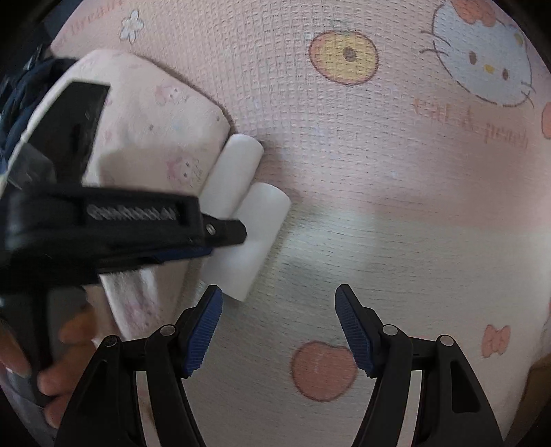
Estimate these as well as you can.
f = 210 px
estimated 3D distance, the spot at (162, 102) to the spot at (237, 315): 23 cm
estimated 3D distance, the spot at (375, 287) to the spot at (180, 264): 18 cm
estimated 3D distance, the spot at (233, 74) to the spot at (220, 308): 23 cm
